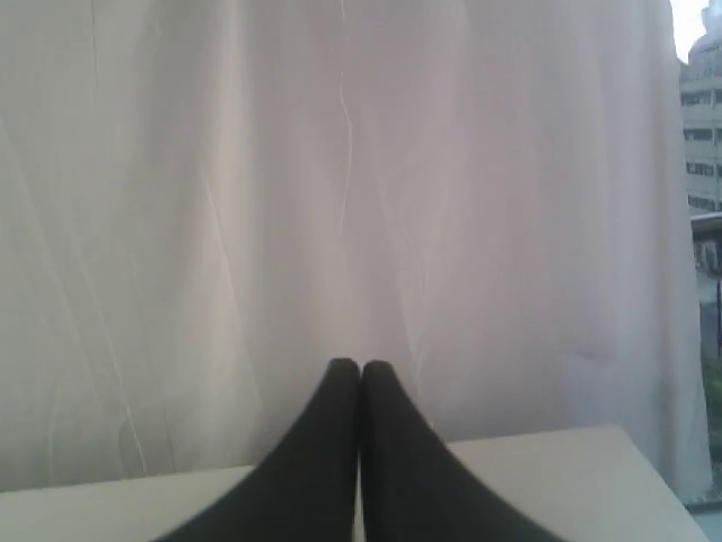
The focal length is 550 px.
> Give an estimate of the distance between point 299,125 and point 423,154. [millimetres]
142 millimeters.
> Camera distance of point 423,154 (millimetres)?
628 millimeters.
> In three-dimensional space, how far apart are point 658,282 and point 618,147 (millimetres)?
176 millimeters.
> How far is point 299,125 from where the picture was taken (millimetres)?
610 millimeters.
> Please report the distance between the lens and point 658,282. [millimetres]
682 millimeters.
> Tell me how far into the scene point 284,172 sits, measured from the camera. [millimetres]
625 millimeters.
